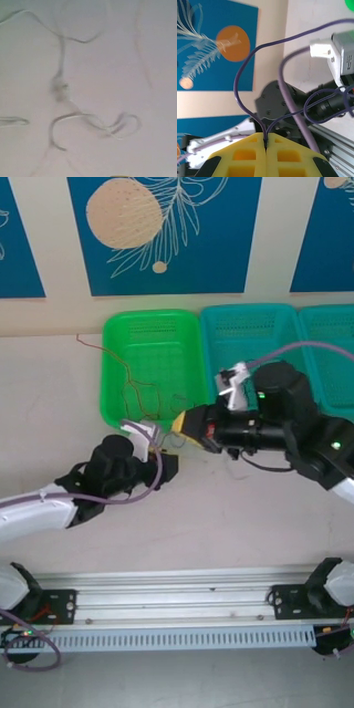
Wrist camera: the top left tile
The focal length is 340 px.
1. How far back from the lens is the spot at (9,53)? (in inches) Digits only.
10.8
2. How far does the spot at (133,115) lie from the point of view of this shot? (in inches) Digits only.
12.3
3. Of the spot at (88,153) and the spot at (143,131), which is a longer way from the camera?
spot at (143,131)
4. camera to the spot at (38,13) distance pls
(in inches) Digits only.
12.4
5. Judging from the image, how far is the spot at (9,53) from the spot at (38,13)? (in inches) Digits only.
2.4
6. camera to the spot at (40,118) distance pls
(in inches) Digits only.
10.3
